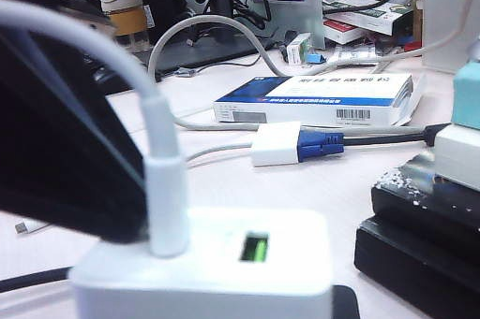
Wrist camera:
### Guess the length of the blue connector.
Around 37 mm long.

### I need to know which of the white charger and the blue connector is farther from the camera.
Looks like the blue connector.

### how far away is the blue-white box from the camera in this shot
About 416 mm.

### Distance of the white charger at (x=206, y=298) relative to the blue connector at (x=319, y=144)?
It comes to 292 mm.

